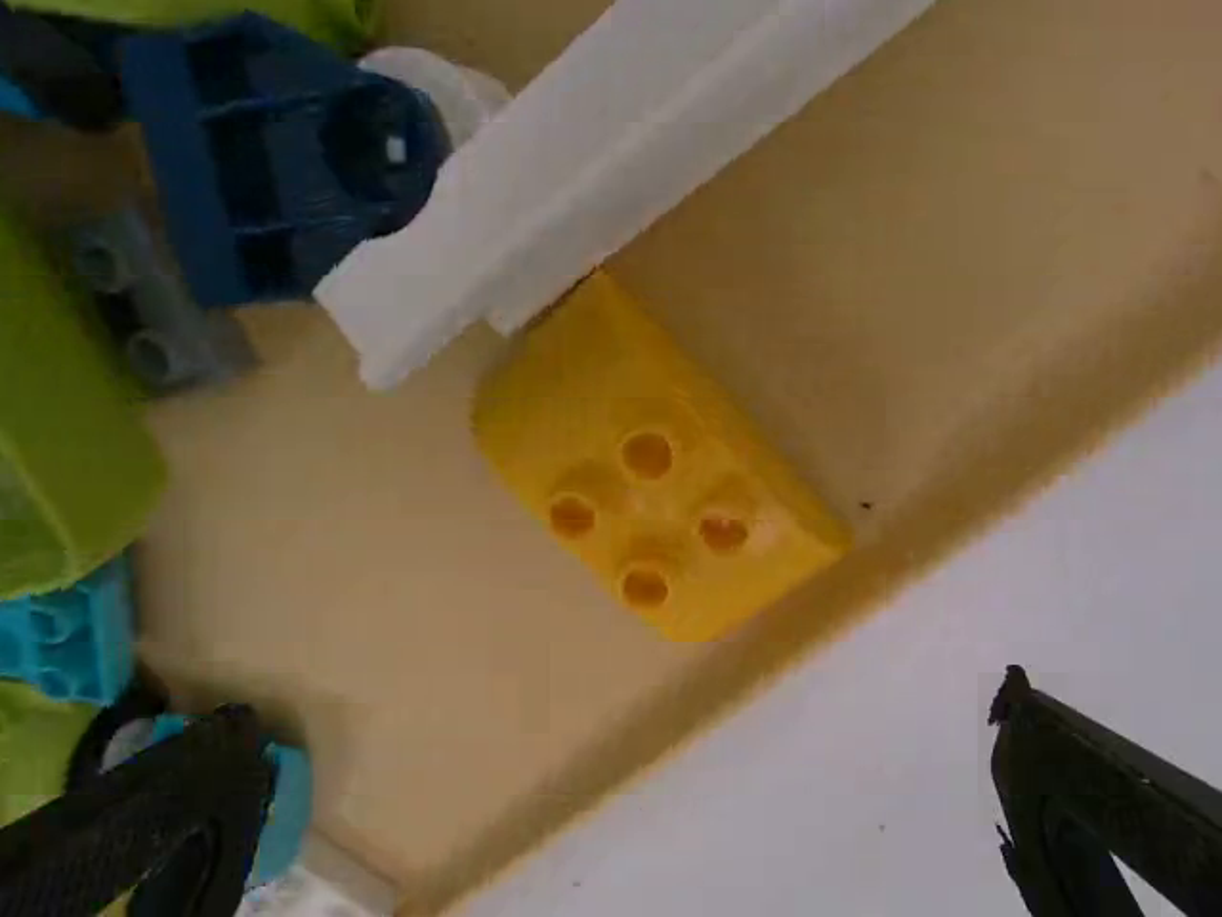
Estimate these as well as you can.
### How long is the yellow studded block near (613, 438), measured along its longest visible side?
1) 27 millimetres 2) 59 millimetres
2

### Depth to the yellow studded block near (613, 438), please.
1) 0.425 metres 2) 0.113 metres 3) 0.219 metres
2

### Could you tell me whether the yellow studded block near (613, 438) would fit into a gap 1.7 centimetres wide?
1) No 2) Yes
1

